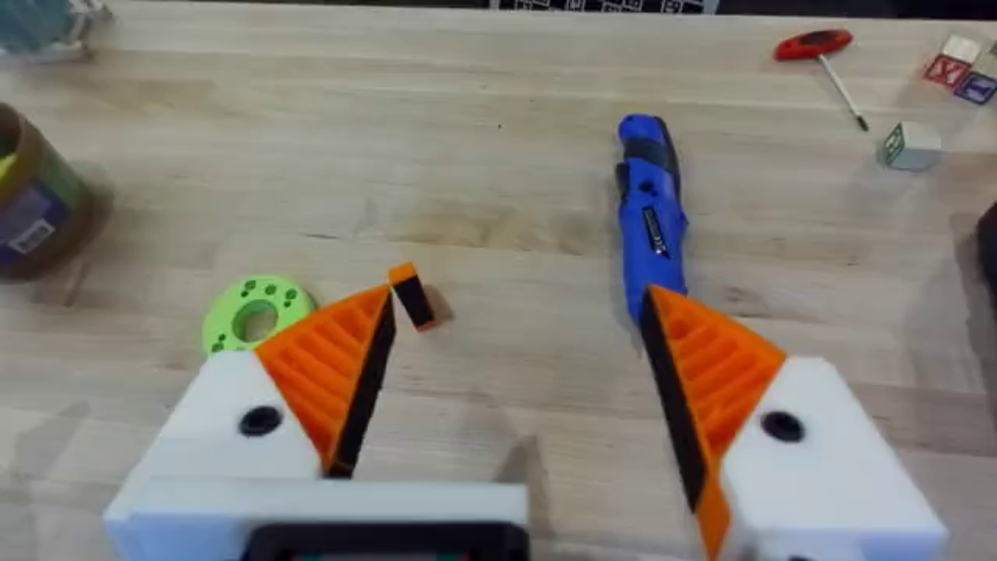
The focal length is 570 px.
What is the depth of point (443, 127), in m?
0.576
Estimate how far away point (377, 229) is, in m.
0.524
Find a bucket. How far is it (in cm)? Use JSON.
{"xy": [47, 201], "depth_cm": 49.6}
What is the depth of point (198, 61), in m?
0.648
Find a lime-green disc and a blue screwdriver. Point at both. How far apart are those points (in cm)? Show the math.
Lime-green disc: at (265, 290), depth: about 48.3 cm
Blue screwdriver: at (648, 179), depth: about 48.2 cm
Gap across the image: about 33.7 cm
Depth gap = 48.3 - 48.2 = 0.1 cm
Distance = sqrt(gap across the image^2 + depth gap^2) = sqrt(33.7^2 + 0.1^2) = 33.7 cm
